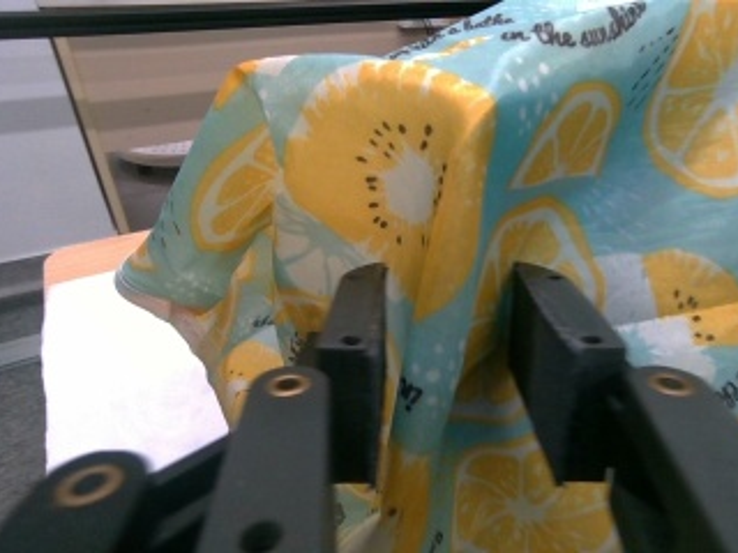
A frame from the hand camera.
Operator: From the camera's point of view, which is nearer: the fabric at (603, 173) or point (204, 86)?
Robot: The fabric at (603, 173)
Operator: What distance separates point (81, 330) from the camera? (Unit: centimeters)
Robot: 40.3 centimeters
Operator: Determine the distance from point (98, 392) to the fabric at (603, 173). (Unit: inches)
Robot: 14.0 inches
